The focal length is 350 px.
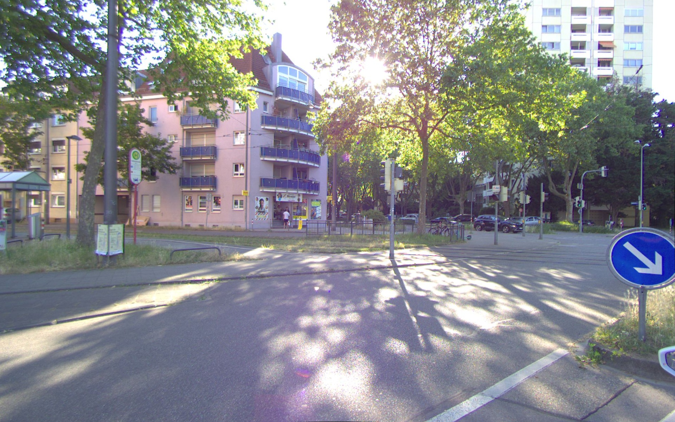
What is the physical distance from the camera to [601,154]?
3937 centimetres

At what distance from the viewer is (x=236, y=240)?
1748cm

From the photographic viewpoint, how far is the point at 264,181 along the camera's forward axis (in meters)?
31.4

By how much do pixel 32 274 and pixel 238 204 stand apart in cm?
2278

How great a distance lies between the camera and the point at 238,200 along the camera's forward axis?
124ft

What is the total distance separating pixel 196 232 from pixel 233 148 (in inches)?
406

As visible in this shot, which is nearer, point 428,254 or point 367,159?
point 428,254

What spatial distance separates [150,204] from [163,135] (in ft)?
21.4

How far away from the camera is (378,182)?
41.8ft

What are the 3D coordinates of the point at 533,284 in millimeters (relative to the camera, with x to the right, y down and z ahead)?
(4369, 1536, 7835)

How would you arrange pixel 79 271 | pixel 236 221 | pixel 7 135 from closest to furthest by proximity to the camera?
1. pixel 79 271
2. pixel 236 221
3. pixel 7 135

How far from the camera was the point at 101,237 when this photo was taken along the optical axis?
10078 millimetres

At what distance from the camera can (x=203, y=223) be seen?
28691 mm

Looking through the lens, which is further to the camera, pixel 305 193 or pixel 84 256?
pixel 305 193

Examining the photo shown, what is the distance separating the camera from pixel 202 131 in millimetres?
32481

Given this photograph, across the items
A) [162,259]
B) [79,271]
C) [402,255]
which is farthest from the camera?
[402,255]

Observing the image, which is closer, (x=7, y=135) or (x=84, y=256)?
(x=84, y=256)

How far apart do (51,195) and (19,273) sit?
36.8 meters

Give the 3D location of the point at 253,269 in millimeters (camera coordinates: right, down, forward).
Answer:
(-2330, 1443, 9344)

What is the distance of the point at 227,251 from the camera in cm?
1221

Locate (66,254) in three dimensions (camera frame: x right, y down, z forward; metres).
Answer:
(-8.22, 1.17, 10.41)

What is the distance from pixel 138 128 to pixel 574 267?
36.7 meters

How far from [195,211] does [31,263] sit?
2332 cm
